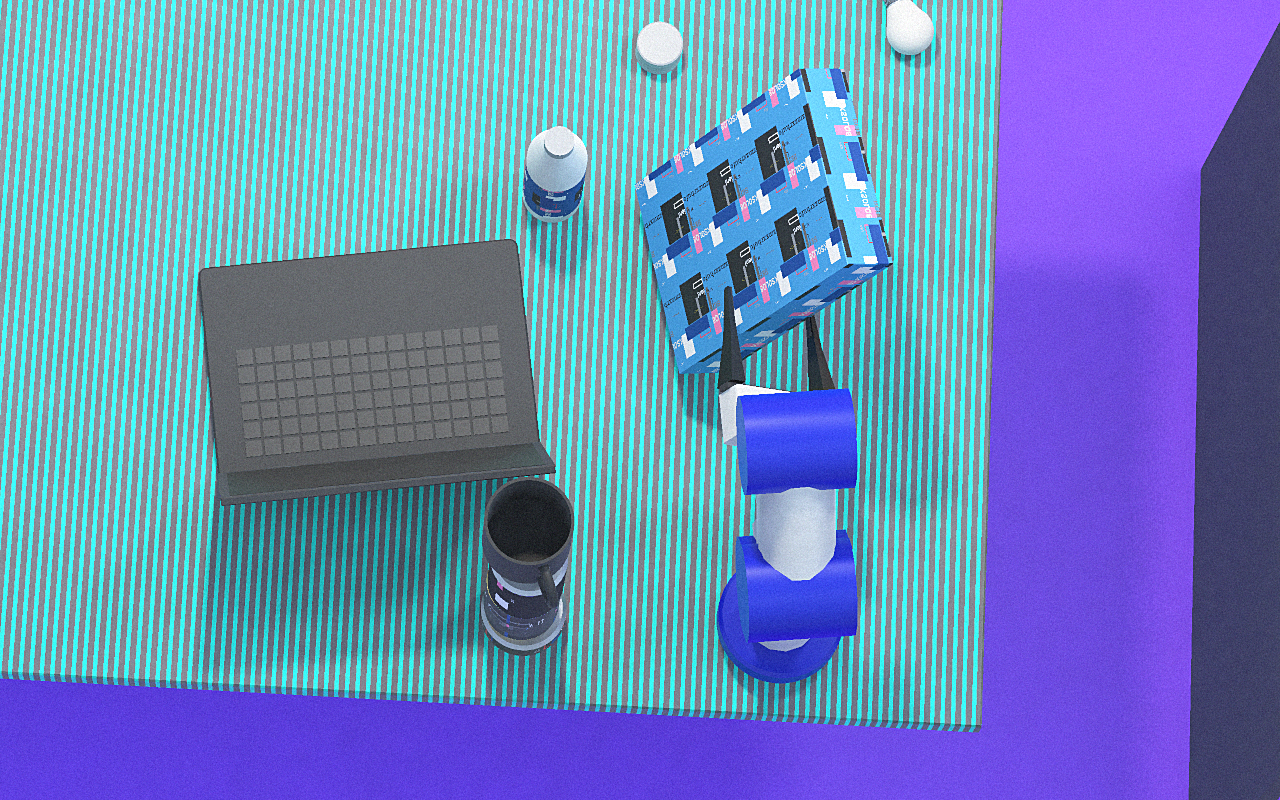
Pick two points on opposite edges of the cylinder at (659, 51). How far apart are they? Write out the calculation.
Real size ≈ 5.3 cm
Edge pixels: (659, 22), (659, 73)
Apparent size = 73 − 22 = 51 px
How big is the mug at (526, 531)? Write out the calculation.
Real size ≈ 9.9 cm
Edge pixels: (516, 581), (538, 478)
Apparent size = √((538 − 516)² + (581 − 478)²) = 105 px
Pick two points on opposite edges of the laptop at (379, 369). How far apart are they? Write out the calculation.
Real size ≈ 32.3 cm
Edge pixels: (209, 387), (529, 355)
Apparent size = √((529 − 209)² + (387 − 355)²) = 322 px
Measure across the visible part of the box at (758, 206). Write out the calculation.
Real size ≈ 21.9 cm
Edge pixels: (735, 114), (789, 330)
Apparent size = √((789 − 735)² + (330 − 114)²) = 223 px
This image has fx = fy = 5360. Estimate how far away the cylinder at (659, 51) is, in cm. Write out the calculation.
Depth = focal length × real size / apparent size = 5360 × 5.3 / 51 = 557.0 cm
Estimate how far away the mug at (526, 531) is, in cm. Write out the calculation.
Depth = focal length × real size / apparent size = 5360 × 9.9 / 105 = 505.4 cm
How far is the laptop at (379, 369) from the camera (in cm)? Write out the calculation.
Depth = focal length × real size / apparent size = 5360 × 32.3 / 322 = 537.7 cm
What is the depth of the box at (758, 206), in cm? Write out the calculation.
Depth = focal length × real size / apparent size = 5360 × 21.9 / 223 = 526.4 cm
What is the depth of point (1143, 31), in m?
6.29
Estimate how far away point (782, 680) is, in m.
5.31
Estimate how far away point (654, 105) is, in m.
5.47
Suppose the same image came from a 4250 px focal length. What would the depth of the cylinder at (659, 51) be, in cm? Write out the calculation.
Depth = focal length × real size / apparent size = 4250 × 5.3 / 51 = 441.7 cm
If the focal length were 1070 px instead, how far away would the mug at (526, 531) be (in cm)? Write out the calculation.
Depth = focal length × real size / apparent size = 1070 × 9.9 / 105 = 100.9 cm
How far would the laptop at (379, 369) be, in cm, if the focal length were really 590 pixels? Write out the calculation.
Depth = focal length × real size / apparent size = 590 × 32.3 / 322 = 59.2 cm
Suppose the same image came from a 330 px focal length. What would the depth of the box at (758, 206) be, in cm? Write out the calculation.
Depth = focal length × real size / apparent size = 330 × 21.9 / 223 = 32.4 cm
